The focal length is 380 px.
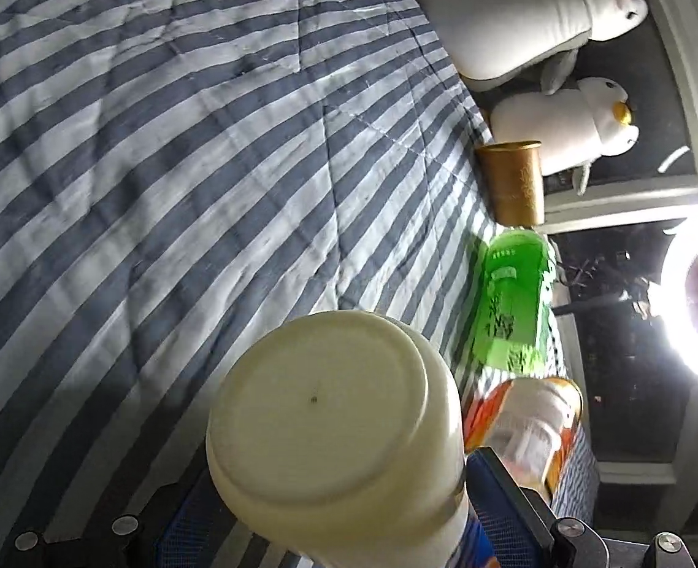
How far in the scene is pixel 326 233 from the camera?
0.623 ft

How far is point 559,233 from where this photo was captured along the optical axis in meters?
0.596

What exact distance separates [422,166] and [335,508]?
257 mm

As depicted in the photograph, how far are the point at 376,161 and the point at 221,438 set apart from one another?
0.196 meters

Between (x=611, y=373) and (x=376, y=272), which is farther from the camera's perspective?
(x=611, y=373)

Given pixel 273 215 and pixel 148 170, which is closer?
pixel 148 170

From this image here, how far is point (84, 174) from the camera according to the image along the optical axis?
0.104 metres

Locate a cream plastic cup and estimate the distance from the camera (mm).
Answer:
[335,431], 83 mm

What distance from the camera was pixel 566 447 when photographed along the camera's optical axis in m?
0.233

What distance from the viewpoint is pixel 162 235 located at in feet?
0.410

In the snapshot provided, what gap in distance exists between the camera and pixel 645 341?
633 mm

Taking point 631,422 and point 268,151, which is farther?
point 631,422

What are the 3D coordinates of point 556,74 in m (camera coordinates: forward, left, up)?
(0.373, -0.255, 0.277)

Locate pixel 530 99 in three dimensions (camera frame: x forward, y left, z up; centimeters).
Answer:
(41.1, -23.2, 25.0)

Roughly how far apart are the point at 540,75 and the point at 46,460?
57.3cm

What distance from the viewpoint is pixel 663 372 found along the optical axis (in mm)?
639

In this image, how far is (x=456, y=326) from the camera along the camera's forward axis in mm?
284

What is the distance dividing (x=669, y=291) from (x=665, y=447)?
0.718 m
